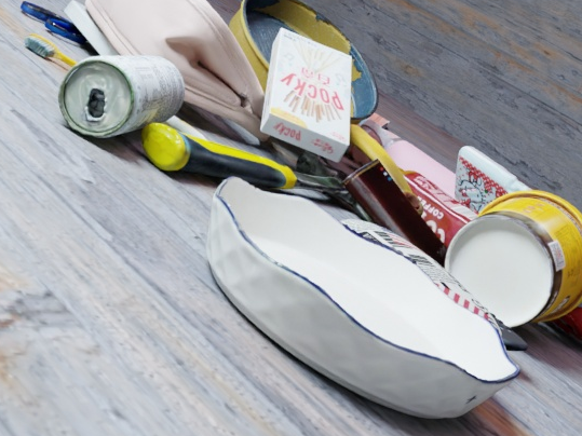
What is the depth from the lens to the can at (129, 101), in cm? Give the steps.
Edge pixels: (58, 97), (185, 91)
Real span across the line of sight ≈ 9.6 cm
Span in pixels = √((185 - 58)² + (97 - 91)²) = 127 px
Focal length ≈ 990 px
Depth = focal length × real span / span in pixels = 990 × 9.6 / 127 = 74.8 cm
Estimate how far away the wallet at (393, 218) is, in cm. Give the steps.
Edge pixels: (365, 164), (441, 263)
Real span across the line of sight ≈ 11.1 cm
Span in pixels = √((441 - 365)² + (263 - 164)²) = 125 px
Depth = focal length × real span / span in pixels = 990 × 11.1 / 125 = 87.9 cm
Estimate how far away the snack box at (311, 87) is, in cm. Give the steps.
Edge pixels: (306, 36), (306, 150)
Real span across the line of sight ≈ 11.5 cm
Span in pixels = 150 - 36 = 114 px
Depth = focal length × real span / span in pixels = 990 × 11.5 / 114 = 99.9 cm
